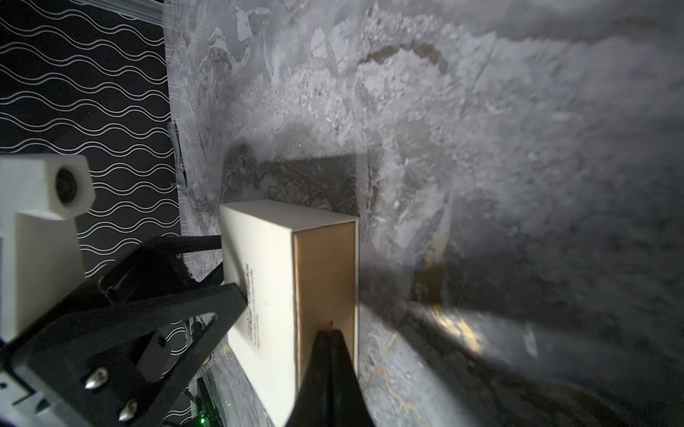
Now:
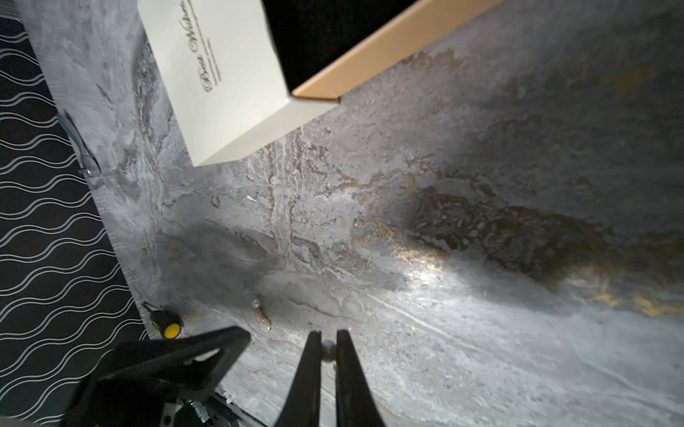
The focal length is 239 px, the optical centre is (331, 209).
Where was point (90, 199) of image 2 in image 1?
[177, 187]
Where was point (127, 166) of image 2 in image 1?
[205, 209]
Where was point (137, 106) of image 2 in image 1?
[222, 184]
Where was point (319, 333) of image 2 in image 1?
moved
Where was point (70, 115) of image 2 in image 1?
[177, 126]
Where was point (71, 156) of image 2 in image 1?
[172, 148]
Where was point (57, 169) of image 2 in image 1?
[159, 157]
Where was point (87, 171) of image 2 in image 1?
[178, 173]
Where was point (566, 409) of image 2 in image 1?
out of view
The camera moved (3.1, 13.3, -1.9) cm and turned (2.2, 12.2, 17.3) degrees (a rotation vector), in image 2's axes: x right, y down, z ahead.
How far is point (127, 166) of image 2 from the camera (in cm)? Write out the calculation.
In image 1: (205, 209)
Lens distortion: small
Corrected for the turn = (205, 209) rotated by (-2.2, -12.2, -17.3) degrees = (139, 271)
Parallax in y = 271 − 166 = 105 px
Pixels from centre = 271 − 209 = 62 px
Depth = (focal length × move down − pixels from centre × move ahead) ÷ parallax = (239 × 13.3 − 62 × (-1.9)) ÷ 105 = (3178.7 − (-117.8)) ÷ 105 = 3296.5 ÷ 105 = 31.4 cm
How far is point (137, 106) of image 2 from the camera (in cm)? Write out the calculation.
In image 1: (222, 184)
Lens distortion: small
Corrected for the turn = (222, 184) rotated by (-2.2, -12.2, -17.3) degrees = (152, 237)
Parallax in y = 237 − 106 = 131 px
Pixels from centre = 237 − 209 = 28 px
Depth = (focal length × move down − pixels from centre × move ahead) ÷ parallax = (239 × 13.3 − 28 × (-1.9)) ÷ 131 = (3178.7 − (-53.2)) ÷ 131 = 3231.9 ÷ 131 = 24.7 cm
